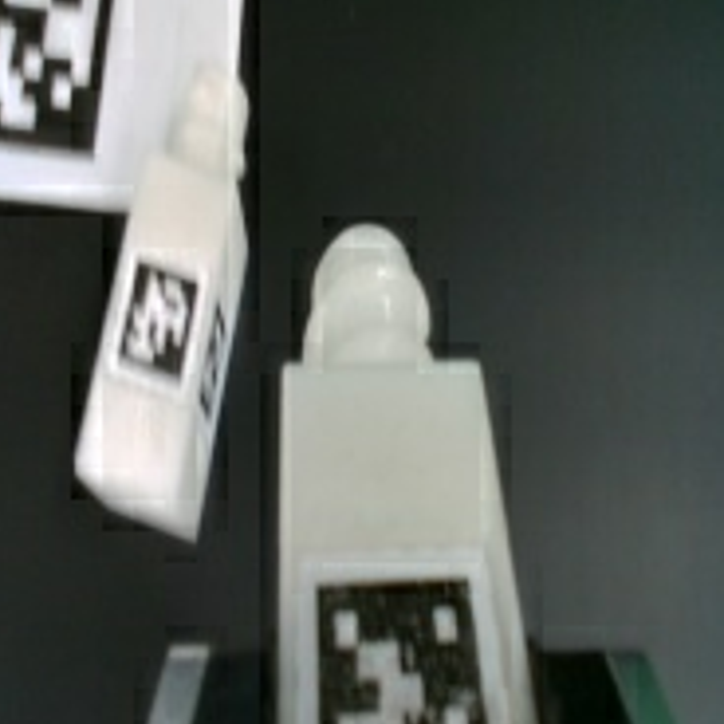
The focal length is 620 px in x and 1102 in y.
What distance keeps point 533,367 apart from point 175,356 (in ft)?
0.396

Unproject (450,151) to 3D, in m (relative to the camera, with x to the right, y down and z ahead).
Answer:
(0.033, -0.044, 0.230)

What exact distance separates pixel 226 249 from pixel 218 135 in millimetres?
24

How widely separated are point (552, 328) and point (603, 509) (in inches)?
1.53

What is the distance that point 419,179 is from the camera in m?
0.227

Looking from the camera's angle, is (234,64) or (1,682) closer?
(1,682)

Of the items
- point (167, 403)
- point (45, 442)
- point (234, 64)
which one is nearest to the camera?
point (167, 403)

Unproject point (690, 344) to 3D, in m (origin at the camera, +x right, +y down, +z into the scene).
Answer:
(0.117, -0.004, 0.223)

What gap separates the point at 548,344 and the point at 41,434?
0.568 feet

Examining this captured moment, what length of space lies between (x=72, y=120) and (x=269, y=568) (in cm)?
11.4

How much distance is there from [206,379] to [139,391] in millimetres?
21

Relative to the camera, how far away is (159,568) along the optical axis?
0.201 m

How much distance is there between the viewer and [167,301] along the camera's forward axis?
0.187m

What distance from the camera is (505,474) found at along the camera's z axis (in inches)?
8.35

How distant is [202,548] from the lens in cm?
20.2

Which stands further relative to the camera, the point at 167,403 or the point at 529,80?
the point at 529,80

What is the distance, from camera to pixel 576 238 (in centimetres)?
22.7

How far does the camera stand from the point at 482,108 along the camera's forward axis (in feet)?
0.765

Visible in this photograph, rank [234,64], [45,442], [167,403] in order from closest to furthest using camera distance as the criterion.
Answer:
[167,403], [45,442], [234,64]

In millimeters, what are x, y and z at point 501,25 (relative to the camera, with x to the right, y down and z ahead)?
(54, -73, 239)

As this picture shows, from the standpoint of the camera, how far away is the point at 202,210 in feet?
0.631

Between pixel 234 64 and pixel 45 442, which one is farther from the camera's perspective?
pixel 234 64

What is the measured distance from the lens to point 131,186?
0.218 meters
